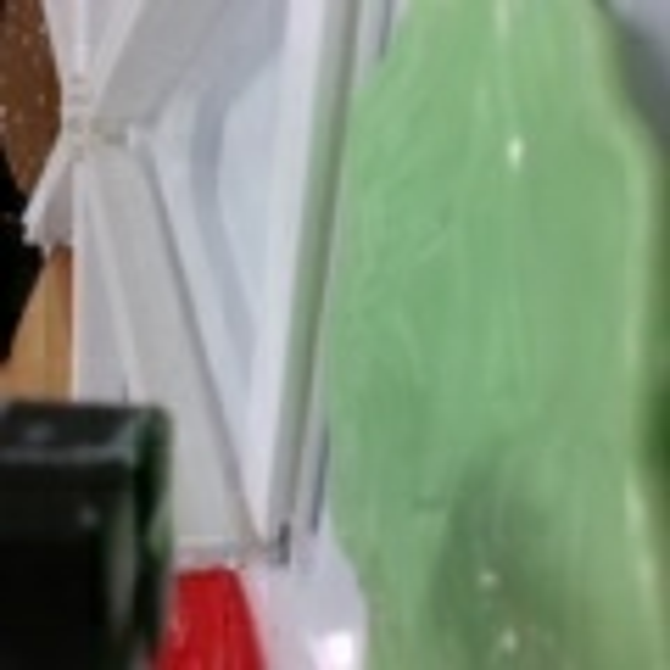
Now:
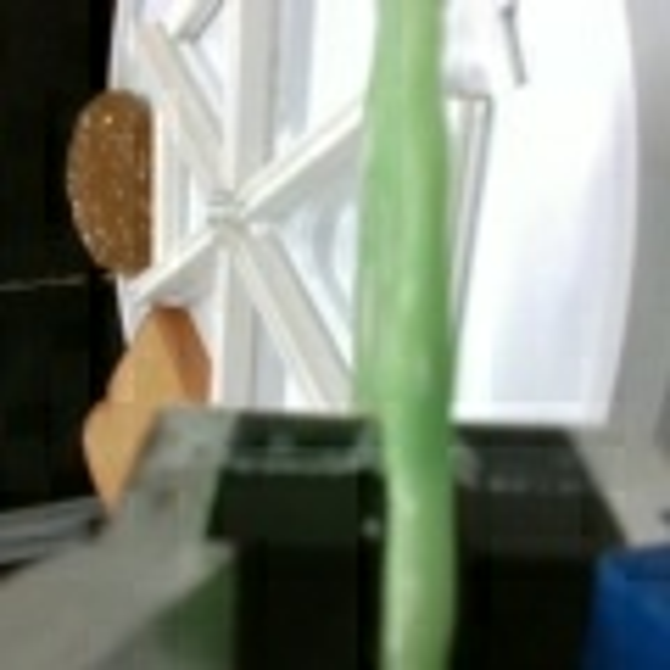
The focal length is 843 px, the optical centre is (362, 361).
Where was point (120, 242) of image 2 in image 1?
[38, 161]
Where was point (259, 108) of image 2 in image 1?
out of view
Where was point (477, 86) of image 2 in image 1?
out of view
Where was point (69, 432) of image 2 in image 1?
hidden
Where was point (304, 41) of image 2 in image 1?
out of view
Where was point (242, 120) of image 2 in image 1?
out of view
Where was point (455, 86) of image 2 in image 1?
out of view
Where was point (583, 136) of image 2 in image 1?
out of view
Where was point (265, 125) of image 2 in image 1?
out of view
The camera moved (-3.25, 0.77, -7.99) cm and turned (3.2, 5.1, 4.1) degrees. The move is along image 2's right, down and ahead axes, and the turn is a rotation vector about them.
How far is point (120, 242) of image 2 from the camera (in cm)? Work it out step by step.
Same point in image 1: (38, 161)
Lens distortion: small
Corrected for the turn = (38, 161) rotated by (-3.2, -5.1, -4.1) degrees = (-60, 230)
Shift in x = -60 - 120 = -180 px
Pixels from centre = -60 - 362 = -422 px
Depth = (focal length * move right - pixels from centre * move ahead) / shift = (843 * (-3.25) - (-422) * (-7.99)) / (-180) = (-2739.75 - 3371.78) / (-180) = -6111.53 / (-180) = 34.0 cm
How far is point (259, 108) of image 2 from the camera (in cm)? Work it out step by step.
Same point in image 1: out of view, so can't triangulate
Depth by eye: about 22.8 cm
